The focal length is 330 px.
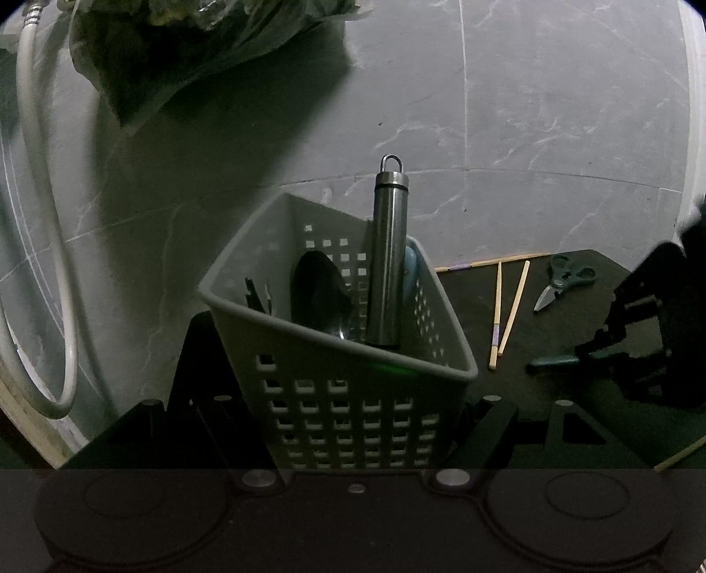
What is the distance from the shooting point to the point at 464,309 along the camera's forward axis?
14.43 inches

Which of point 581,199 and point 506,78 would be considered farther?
point 581,199

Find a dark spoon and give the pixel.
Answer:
(320, 298)

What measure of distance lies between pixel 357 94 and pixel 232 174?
0.156m

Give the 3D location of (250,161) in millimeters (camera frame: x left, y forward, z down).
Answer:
(108, 304, -147)

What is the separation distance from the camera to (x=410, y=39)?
26.9 centimetres

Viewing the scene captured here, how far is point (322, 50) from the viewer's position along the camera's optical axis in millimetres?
259

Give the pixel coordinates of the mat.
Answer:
[569,331]

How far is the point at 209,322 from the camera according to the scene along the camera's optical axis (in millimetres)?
357

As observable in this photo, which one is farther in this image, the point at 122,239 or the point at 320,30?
the point at 122,239

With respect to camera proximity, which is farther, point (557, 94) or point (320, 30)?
point (557, 94)

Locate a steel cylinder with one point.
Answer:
[387, 260]

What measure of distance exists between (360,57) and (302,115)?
91mm

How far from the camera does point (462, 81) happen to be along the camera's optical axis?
1.007 feet

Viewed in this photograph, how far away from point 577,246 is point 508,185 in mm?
218

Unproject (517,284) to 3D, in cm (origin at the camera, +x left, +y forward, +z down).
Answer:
(-21.9, 40.7, -2.6)

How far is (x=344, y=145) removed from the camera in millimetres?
321

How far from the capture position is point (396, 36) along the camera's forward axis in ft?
0.869

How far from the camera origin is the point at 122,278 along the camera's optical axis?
0.320m

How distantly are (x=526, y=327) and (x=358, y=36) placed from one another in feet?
1.198
